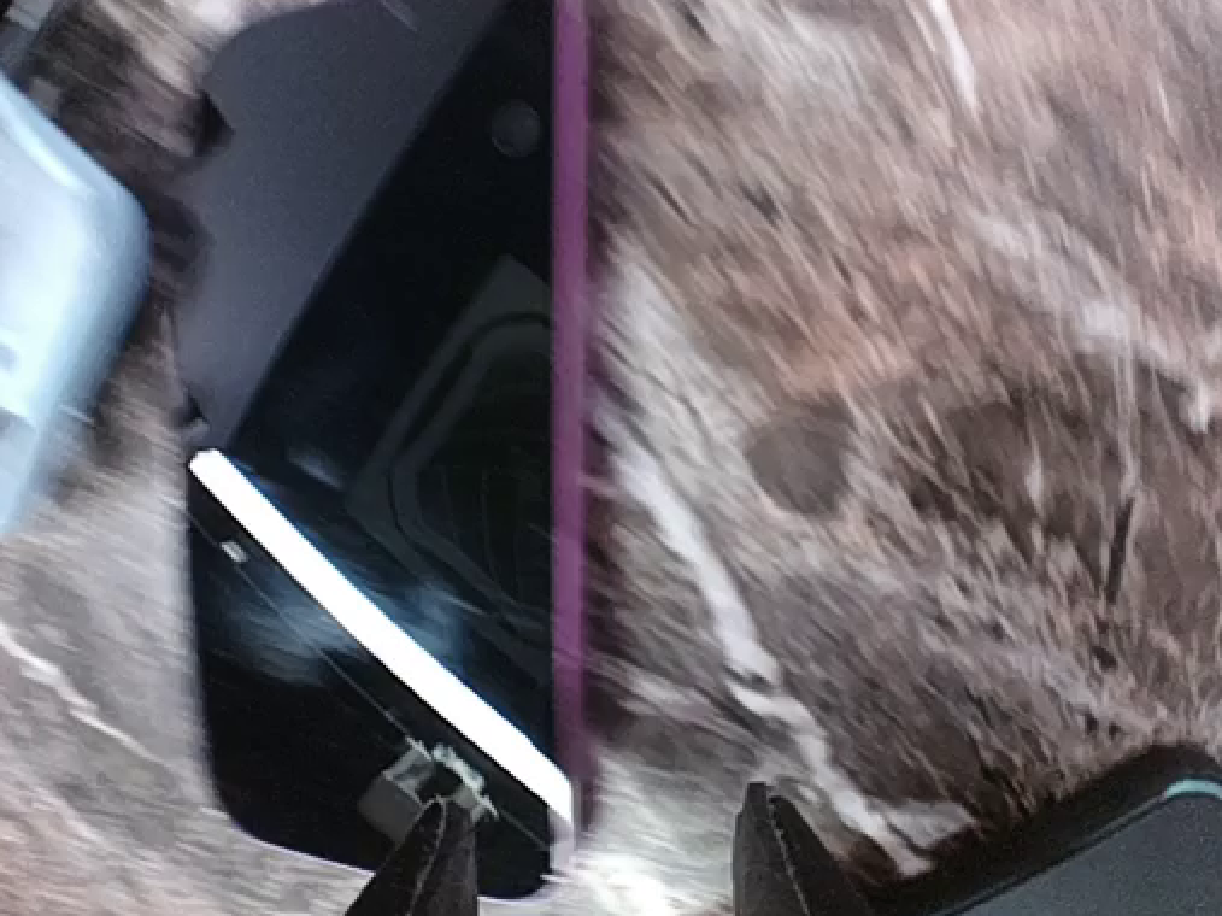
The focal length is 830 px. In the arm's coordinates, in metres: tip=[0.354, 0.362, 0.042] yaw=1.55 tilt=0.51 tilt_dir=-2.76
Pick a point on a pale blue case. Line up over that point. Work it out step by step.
Pale blue case: at (34, 242)
Spot straight below the gripper: (643, 767)
Error right in the picture ≈ -0.106 m
Error up in the picture ≈ 0.086 m
Picture right, in the arm's axes = (cos(yaw), sin(yaw)) = (cos(1.55), sin(1.55)) = (0.021, 1.000)
Picture up, in the arm's axes = (-sin(yaw), cos(yaw)) = (-1.000, 0.021)
Move = error right · picture right + error up · picture up = -0.106 · (0.021, 1.000) + 0.086 · (-1.000, 0.021) = (-0.088, -0.104) m
New position = tip + move = (0.354, 0.362) + (-0.088, -0.104) = (0.266, 0.258) m
Distance to move = √((-0.088)² + (-0.104)²) = 0.136 m
Lined up before the move (within 0.02 m)? 0.136 ≥ 0.02, so no
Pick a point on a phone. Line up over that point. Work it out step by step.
Phone: at (382, 189)
Spot straight below the gripper: (643, 767)
Error right in the picture ≈ -0.035 m
Error up in the picture ≈ 0.086 m
Picture right, in the arm's axes = (cos(yaw), sin(yaw)) = (cos(1.55), sin(1.55)) = (0.021, 1.000)
Picture up, in the arm's axes = (-sin(yaw), cos(yaw)) = (-1.000, 0.021)
Move = error right · picture right + error up · picture up = -0.035 · (0.021, 1.000) + 0.086 · (-1.000, 0.021) = (-0.087, -0.033) m
New position = tip + move = (0.354, 0.362) + (-0.087, -0.033) = (0.267, 0.329) m
Distance to move = √((-0.087)² + (-0.033)²) = 0.093 m
Lined up before the move (within 0.02 m)? 0.093 ≥ 0.02, so no
